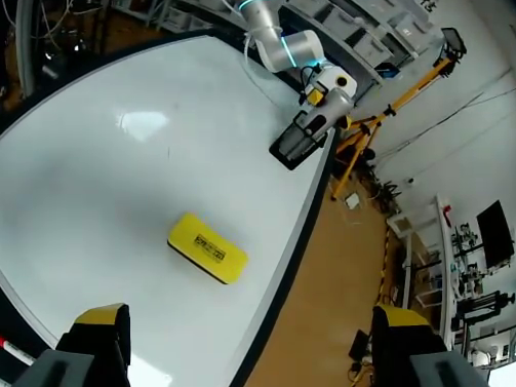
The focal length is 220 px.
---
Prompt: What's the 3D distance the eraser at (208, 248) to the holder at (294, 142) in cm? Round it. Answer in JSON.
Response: {"answer_cm": 27}

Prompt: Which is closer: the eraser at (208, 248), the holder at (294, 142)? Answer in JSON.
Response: {"answer": "eraser"}

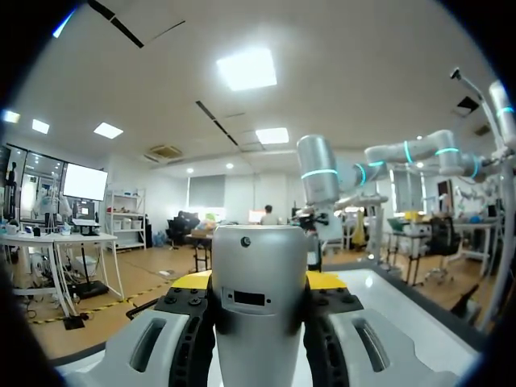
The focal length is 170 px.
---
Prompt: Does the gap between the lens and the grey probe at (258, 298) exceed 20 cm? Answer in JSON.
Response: {"answer": false}

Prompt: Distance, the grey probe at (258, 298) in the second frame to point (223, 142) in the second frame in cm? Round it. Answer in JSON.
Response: {"answer_cm": 385}

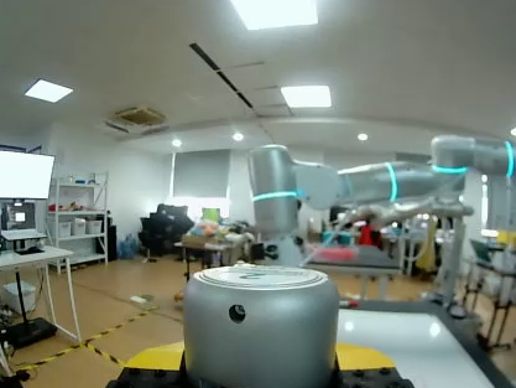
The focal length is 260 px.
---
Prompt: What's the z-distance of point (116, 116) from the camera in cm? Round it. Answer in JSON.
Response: {"answer_cm": 385}

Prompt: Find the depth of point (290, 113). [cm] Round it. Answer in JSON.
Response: {"answer_cm": 403}

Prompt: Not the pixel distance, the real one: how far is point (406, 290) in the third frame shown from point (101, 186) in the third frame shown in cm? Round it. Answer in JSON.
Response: {"answer_cm": 546}

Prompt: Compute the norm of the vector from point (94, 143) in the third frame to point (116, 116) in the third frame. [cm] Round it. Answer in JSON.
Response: {"answer_cm": 106}

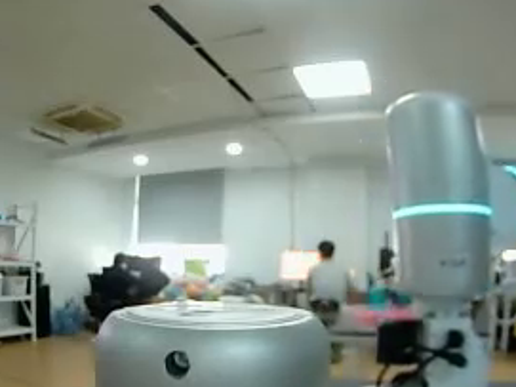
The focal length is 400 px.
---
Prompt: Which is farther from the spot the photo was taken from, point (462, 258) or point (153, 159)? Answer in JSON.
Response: {"answer": "point (153, 159)"}

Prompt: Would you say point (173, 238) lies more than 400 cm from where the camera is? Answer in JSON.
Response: {"answer": true}

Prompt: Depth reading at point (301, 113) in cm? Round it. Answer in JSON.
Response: {"answer_cm": 421}

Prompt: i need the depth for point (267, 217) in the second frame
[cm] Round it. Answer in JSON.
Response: {"answer_cm": 422}

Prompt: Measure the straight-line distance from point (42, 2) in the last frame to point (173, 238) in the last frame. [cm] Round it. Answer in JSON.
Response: {"answer_cm": 402}

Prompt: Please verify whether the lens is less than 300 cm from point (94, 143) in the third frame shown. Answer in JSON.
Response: {"answer": false}

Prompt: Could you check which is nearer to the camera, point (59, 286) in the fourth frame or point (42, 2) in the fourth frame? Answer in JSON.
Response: {"answer": "point (42, 2) in the fourth frame"}

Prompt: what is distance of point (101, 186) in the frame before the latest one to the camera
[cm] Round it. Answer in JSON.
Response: {"answer_cm": 441}

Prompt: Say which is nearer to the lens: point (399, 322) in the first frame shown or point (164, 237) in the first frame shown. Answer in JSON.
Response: {"answer": "point (399, 322) in the first frame shown"}

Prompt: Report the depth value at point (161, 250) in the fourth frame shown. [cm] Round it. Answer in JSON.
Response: {"answer_cm": 567}

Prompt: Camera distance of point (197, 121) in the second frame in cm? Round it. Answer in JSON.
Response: {"answer_cm": 264}

